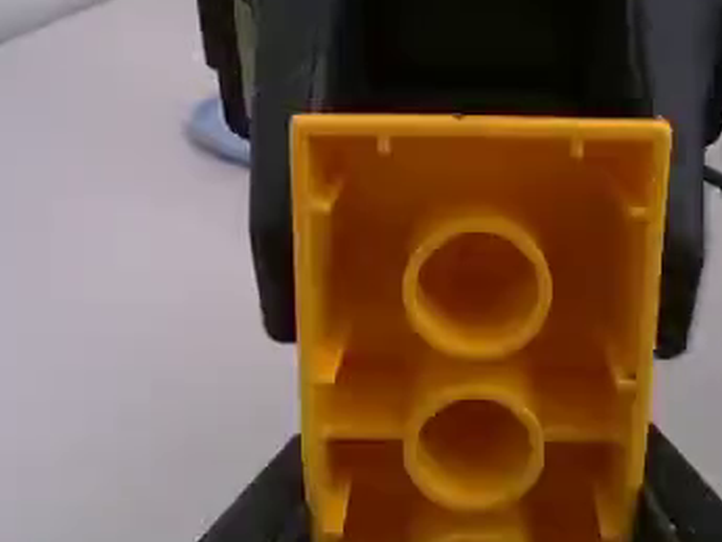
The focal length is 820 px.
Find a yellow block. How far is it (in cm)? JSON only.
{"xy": [478, 254], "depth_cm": 7.4}
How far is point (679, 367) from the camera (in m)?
0.52
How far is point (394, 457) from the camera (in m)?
0.08
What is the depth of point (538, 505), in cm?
7.6
